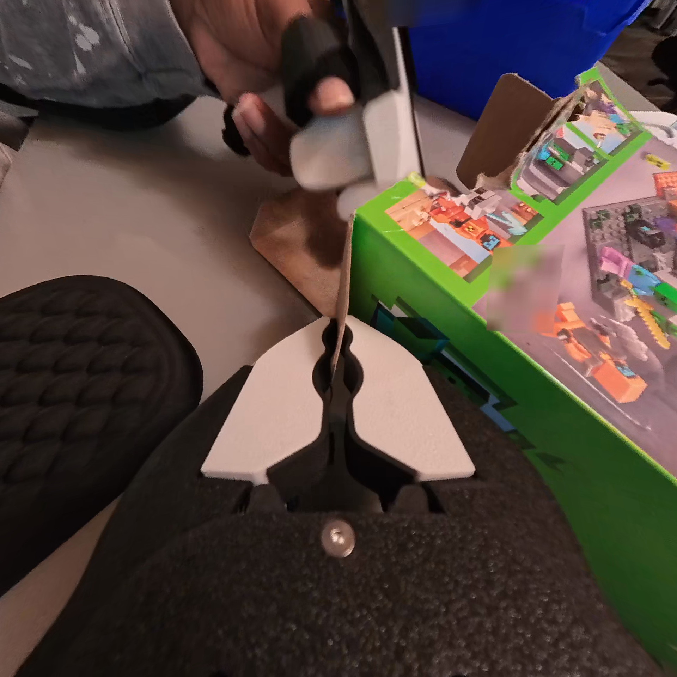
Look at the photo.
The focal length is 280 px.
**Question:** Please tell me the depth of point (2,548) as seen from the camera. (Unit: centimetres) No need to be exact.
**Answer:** About 11 centimetres

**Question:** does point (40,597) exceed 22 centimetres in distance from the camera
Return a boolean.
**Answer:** False

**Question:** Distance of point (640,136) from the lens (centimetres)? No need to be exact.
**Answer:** About 16 centimetres

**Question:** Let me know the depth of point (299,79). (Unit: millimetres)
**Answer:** About 109 millimetres

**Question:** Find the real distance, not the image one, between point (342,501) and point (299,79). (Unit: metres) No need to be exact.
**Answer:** About 0.19 metres

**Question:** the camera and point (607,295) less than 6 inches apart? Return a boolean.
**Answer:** True

